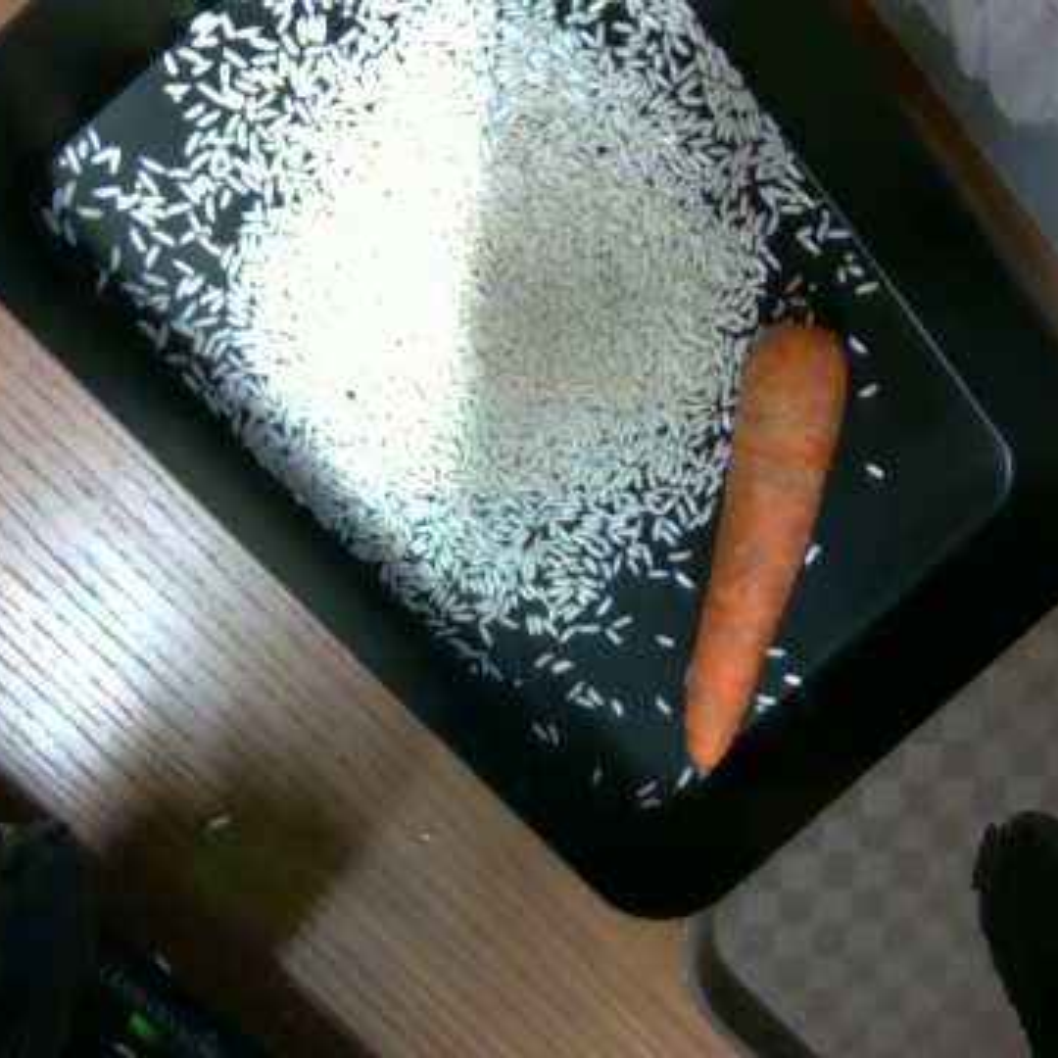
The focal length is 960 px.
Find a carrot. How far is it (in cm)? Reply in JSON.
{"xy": [794, 392], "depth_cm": 24.9}
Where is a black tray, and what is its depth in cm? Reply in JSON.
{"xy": [988, 518], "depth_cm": 29.1}
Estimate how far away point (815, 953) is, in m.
0.314
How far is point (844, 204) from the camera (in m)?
0.266
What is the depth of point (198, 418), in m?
0.254
